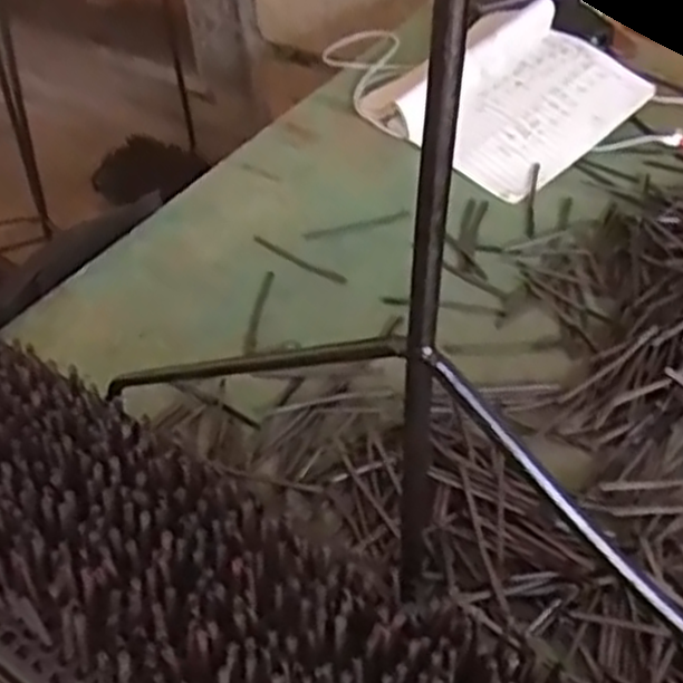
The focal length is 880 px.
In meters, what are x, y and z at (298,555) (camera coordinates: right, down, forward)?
(-0.020, 0.098, 0.406)

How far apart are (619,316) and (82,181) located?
1.340 metres

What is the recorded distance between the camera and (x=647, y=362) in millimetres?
630

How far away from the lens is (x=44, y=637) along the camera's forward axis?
417 millimetres

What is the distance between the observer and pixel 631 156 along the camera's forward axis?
829 mm

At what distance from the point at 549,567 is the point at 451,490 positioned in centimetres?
7.2

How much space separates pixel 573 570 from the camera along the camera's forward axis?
0.505m

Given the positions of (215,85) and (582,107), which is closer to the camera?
(582,107)

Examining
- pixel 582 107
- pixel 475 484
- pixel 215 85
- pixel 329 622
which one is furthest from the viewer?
pixel 215 85

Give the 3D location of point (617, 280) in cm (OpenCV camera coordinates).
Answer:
(22.0, -4.9, 70.5)

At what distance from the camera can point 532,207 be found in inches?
30.83

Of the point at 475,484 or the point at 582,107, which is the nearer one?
the point at 475,484

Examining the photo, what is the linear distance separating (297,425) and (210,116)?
4.102 feet

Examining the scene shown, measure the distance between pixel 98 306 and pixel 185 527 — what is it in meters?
0.334

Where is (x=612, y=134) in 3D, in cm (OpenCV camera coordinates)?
(25.7, -19.7, 83.9)

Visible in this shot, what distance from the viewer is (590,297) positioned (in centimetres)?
69.7

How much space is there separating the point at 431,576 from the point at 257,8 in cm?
130.6

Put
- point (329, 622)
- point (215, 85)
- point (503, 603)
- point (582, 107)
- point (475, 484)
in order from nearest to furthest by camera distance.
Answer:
point (329, 622) < point (503, 603) < point (475, 484) < point (582, 107) < point (215, 85)

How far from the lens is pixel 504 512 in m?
0.529

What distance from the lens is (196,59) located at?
1.722m

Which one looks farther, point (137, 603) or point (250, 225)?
point (250, 225)

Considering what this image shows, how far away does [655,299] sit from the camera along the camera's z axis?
67.4cm

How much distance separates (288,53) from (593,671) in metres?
1.339
